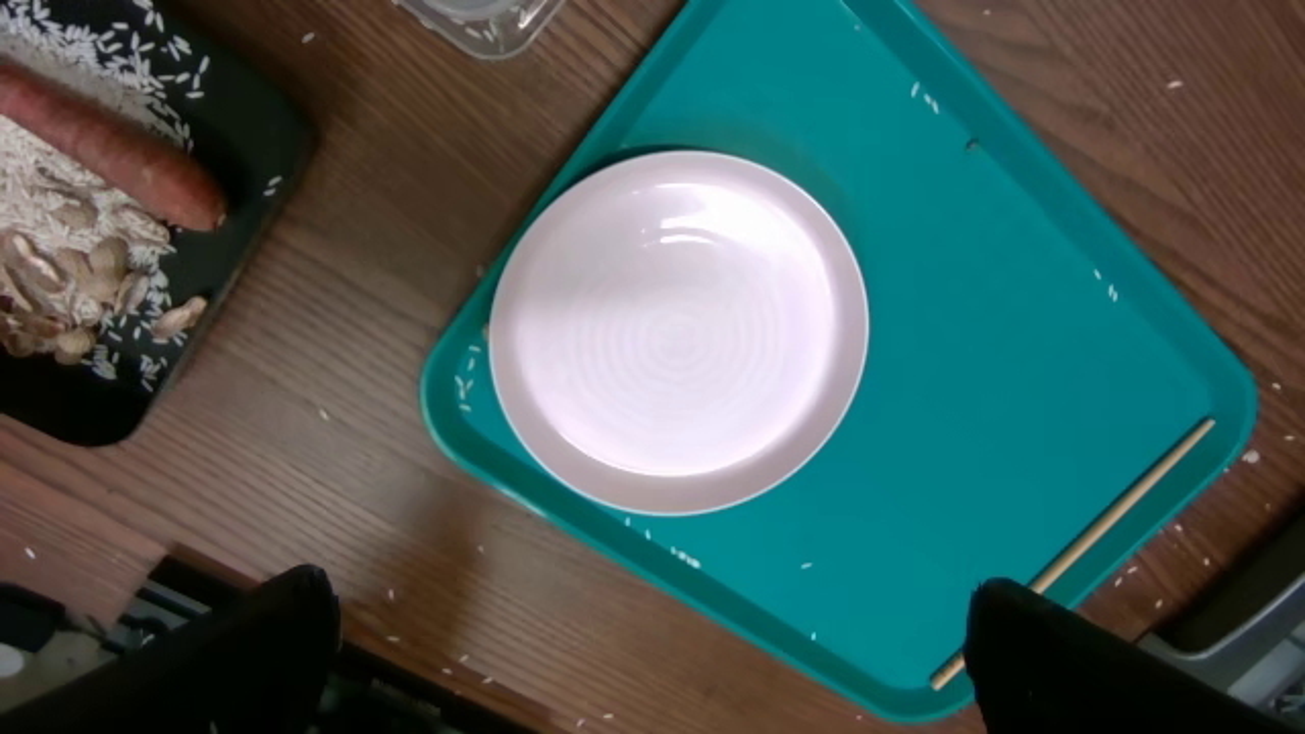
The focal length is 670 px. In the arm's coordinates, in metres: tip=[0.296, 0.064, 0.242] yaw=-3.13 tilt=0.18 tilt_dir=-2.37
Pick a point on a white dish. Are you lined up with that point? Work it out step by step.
White dish: pixel (682, 317)
Where the gripper would land: (590, 276)
Gap right in the image ≈ 0.046 m
Gap up in the image ≈ -0.022 m
Image right, in the arm's axes = (cos(yaw), sin(yaw)) = (cos(-3.13), sin(-3.13)) = (-1.000, -0.012)
Image up, in the arm's axes = (-sin(yaw), cos(yaw)) = (0.012, -1.000)
Move = gap right × image right + gap up × image up = 0.046 × (-1.000, -0.012) + (-0.022) × (0.012, -1.000) = (-0.046, 0.021) m
New position = tip + move = (0.296, 0.064) + (-0.046, 0.021) = (0.250, 0.085) m
Distance to move = √((-0.046)² + 0.021²) = 0.051 m
Lined up (within 0.02 m)? 0.051 ≥ 0.02, so no
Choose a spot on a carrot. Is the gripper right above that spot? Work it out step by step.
Carrot: pixel (143, 166)
Where the gripper would land: (590, 276)
Gap right in the image ≈ -0.175 m
Gap up in the image ≈ 0.053 m
Image right, in the arm's axes = (cos(yaw), sin(yaw)) = (cos(-3.13), sin(-3.13)) = (-1.000, -0.012)
Image up, in the arm's axes = (-sin(yaw), cos(yaw)) = (0.012, -1.000)
Move = gap right × image right + gap up × image up = -0.175 × (-1.000, -0.012) + 0.053 × (0.012, -1.000) = (0.176, -0.051) m
New position = tip + move = (0.296, 0.064) + (0.176, -0.051) = (0.472, 0.013) m
Distance to move = √(0.176² + (-0.051)²) = 0.183 m
Lined up (within 0.02 m)? 0.183 ≥ 0.02, so no
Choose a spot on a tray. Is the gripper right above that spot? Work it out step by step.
Tray: pixel (1049, 368)
Where the gripper would land: (590, 276)
Gap right in the image ≈ 0.259 m
Gap up in the image ≈ -0.058 m
Image right, in the arm's axes = (cos(yaw), sin(yaw)) = (cos(-3.13), sin(-3.13)) = (-1.000, -0.012)
Image up, in the arm's axes = (-sin(yaw), cos(yaw)) = (0.012, -1.000)
Move = gap right × image right + gap up × image up = 0.259 × (-1.000, -0.012) + (-0.058) × (0.012, -1.000) = (-0.260, 0.055) m
New position = tip + move = (0.296, 0.064) + (-0.260, 0.055) = (0.036, 0.119) m
Distance to move = √((-0.260)² + 0.055²) = 0.266 m
Lined up (within 0.02 m)? 0.266 ≥ 0.02, so no
